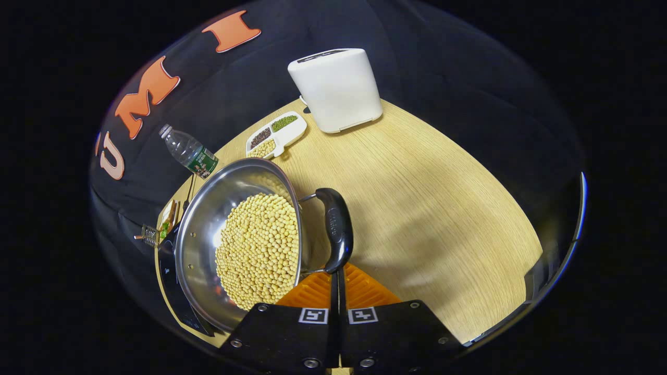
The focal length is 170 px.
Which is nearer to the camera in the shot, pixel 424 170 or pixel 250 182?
pixel 424 170

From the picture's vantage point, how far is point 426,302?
106 mm

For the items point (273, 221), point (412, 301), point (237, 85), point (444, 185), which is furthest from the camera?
point (237, 85)

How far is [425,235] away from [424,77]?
634 mm

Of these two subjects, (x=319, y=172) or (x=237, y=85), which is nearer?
(x=319, y=172)

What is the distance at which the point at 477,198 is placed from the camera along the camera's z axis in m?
0.139

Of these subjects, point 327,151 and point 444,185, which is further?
point 327,151

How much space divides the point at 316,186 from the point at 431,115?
0.623 metres

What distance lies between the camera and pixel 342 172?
0.741ft

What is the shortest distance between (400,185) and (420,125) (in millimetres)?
137

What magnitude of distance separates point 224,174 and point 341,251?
250mm

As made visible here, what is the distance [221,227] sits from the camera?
253 mm

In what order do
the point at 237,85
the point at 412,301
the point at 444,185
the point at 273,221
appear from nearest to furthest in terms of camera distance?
the point at 412,301
the point at 444,185
the point at 273,221
the point at 237,85

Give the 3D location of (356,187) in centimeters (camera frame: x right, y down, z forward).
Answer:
(2.7, -0.5, 20.4)

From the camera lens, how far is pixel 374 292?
86 mm

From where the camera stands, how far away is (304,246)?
0.128 metres

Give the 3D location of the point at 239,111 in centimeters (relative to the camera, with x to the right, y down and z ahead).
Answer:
(-34.4, -32.9, 47.5)

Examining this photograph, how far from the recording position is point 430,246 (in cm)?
13.7

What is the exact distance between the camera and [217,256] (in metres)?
0.222

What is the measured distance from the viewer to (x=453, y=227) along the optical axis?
136 millimetres

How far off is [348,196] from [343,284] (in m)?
0.123

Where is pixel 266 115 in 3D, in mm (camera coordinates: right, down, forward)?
(-254, -318, 528)

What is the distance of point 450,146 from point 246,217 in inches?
13.10
